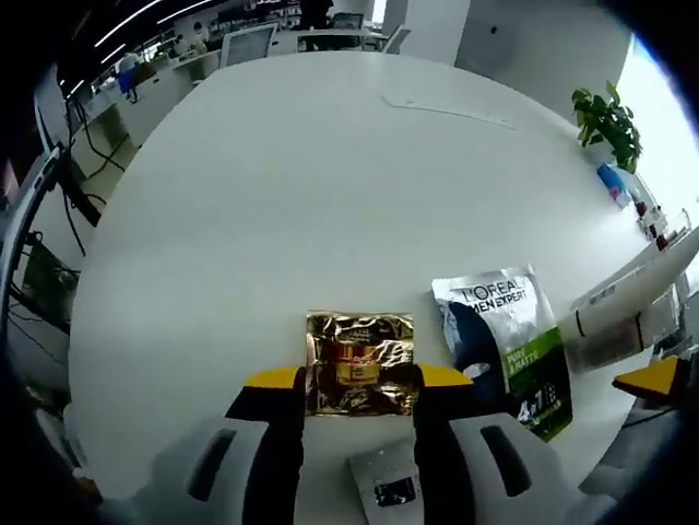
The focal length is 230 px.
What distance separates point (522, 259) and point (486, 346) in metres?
0.098

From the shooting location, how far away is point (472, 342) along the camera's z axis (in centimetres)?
13.1

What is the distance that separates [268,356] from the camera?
0.411ft

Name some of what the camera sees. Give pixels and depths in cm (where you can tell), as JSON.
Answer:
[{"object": "white bottle", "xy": [623, 306]}, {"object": "gold foil sachet", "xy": [358, 363], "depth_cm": 11.9}, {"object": "small silvery sachet", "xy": [383, 475]}, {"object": "white table", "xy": [328, 197], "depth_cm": 18.8}, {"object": "plant", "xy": [606, 116]}]

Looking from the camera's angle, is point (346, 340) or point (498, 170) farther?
point (498, 170)

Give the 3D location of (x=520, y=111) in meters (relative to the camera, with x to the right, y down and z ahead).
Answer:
(0.510, -0.460, 0.452)

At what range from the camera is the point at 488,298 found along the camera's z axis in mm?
148

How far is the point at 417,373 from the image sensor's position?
0.091 m

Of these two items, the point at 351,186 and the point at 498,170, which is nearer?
the point at 351,186

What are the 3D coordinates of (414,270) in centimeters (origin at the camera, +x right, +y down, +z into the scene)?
(4.3, 0.6, 16.0)

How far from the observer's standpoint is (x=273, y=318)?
137mm

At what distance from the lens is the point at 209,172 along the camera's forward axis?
0.202 metres

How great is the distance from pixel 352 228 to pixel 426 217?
0.064m

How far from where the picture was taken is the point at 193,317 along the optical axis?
0.428ft

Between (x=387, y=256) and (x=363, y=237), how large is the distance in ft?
0.075

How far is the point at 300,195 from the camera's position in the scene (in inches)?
7.39

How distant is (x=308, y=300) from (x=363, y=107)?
289 millimetres

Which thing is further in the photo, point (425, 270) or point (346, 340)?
point (425, 270)
